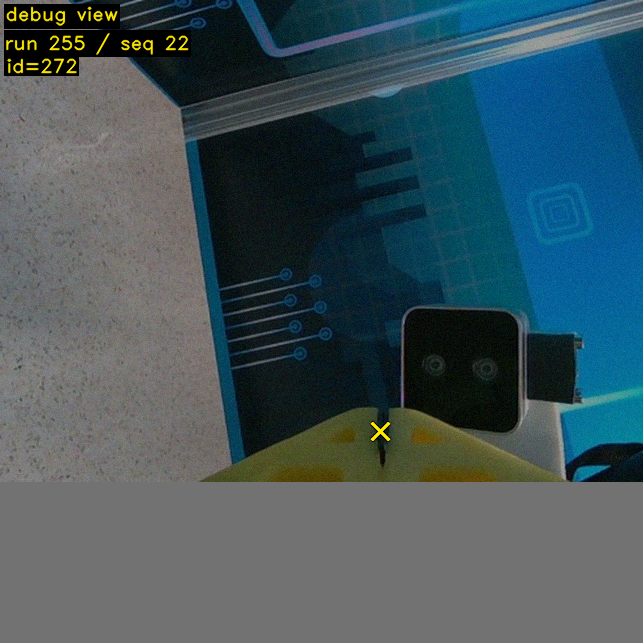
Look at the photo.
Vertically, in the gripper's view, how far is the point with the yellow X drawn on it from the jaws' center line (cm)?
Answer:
1.2 cm up.
